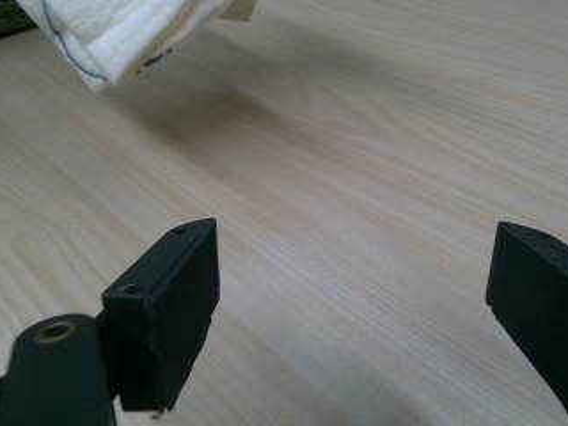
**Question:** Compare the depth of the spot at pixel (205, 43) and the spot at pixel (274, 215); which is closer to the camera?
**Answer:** spot at pixel (274, 215)

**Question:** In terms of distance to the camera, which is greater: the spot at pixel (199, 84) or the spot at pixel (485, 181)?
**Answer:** spot at pixel (199, 84)

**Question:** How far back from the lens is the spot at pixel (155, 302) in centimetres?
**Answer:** 6.6

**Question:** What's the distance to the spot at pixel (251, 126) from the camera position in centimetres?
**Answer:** 23.0

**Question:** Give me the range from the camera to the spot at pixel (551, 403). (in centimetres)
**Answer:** 12.3

